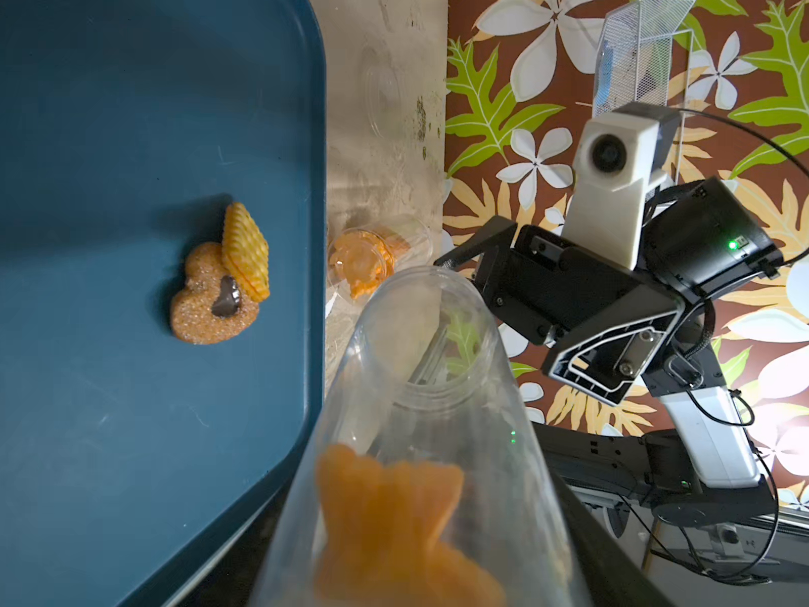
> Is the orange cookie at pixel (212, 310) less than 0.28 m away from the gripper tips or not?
yes
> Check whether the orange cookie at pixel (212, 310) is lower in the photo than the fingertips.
no
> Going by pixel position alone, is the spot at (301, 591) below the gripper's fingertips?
yes
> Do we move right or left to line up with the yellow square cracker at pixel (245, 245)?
left
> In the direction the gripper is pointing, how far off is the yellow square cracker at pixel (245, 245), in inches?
4.1
